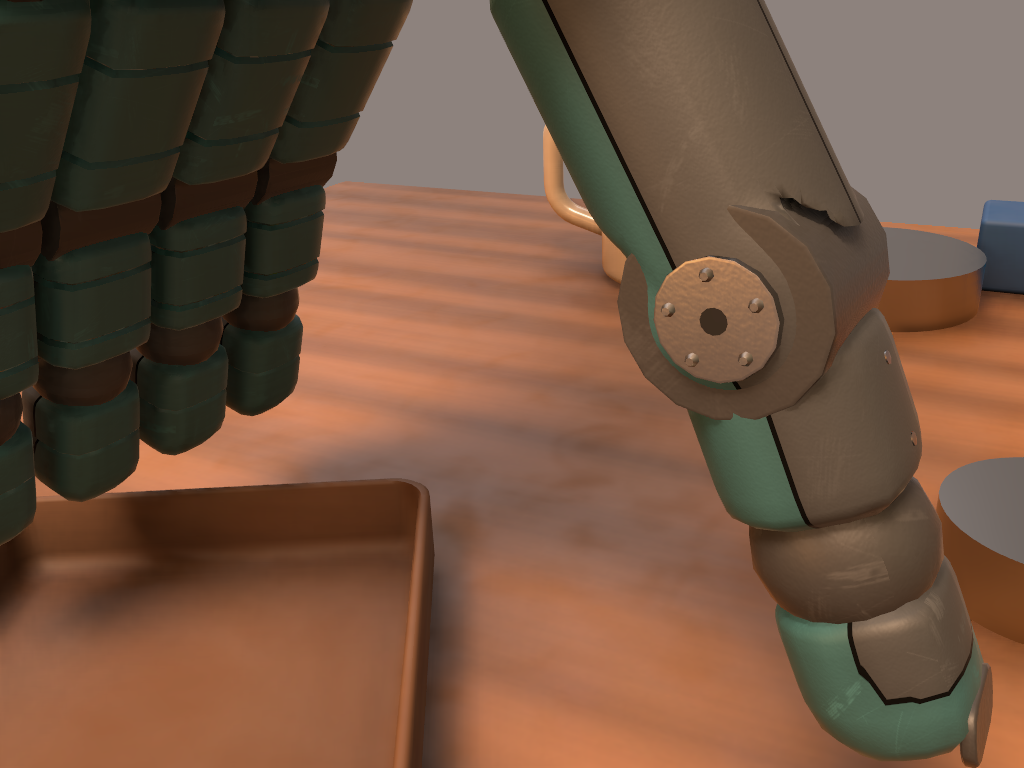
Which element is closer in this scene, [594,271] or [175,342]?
[175,342]

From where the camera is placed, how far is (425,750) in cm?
20.8

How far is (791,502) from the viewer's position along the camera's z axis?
0.14 meters

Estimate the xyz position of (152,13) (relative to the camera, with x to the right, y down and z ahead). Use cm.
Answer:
(-6.2, -6.3, 16.3)

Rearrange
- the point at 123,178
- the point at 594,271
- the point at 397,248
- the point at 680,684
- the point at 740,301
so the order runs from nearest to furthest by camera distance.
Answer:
the point at 740,301 < the point at 123,178 < the point at 680,684 < the point at 594,271 < the point at 397,248

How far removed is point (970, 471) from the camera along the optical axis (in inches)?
10.46

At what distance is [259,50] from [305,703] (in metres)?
0.14

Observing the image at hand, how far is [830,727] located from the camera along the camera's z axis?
0.492ft

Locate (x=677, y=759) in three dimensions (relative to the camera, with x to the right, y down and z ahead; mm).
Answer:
(35, 80, 203)

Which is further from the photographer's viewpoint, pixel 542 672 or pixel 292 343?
pixel 292 343

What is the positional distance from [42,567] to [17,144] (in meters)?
0.15

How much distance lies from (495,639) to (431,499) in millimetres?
73

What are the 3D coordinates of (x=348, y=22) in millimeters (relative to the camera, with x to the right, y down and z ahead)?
(-36, -79, 207)

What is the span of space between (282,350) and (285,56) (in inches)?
3.71

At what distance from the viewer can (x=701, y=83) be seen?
0.12 m

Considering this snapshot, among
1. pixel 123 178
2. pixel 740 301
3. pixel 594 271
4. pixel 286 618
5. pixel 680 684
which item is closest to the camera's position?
pixel 740 301

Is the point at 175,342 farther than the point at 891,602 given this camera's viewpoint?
Yes

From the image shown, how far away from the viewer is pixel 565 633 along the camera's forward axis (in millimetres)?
242

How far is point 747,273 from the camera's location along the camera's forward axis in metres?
0.12

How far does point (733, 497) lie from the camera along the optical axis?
0.467ft

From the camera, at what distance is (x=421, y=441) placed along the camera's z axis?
1.123 ft

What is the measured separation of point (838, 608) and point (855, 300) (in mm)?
45

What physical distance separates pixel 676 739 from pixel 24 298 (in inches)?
6.47
